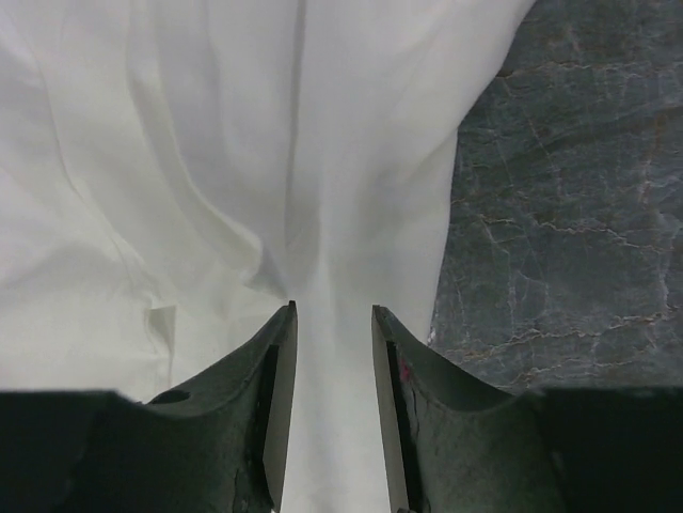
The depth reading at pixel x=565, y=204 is 0.187 m.
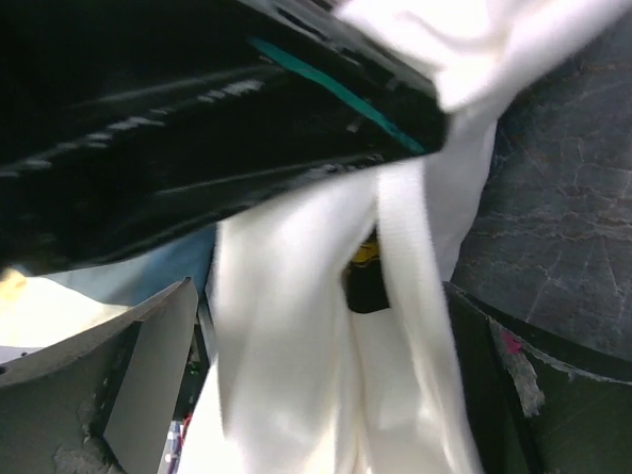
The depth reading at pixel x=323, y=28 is 0.068 m.
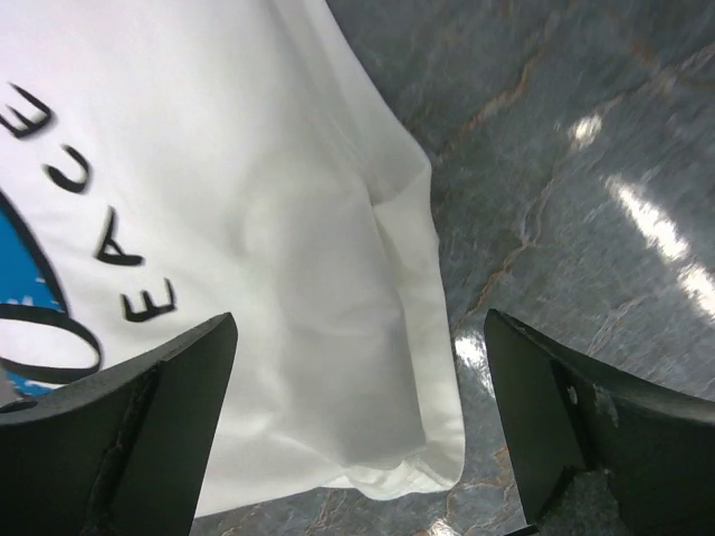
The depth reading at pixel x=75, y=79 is 0.173 m.
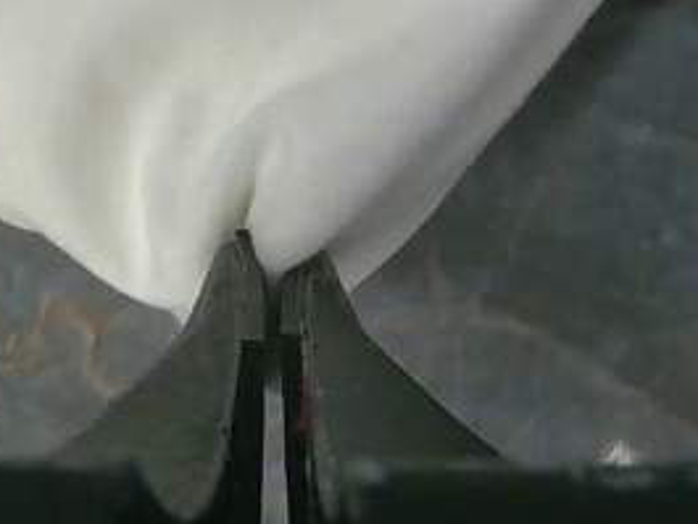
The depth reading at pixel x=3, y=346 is 0.209 m.
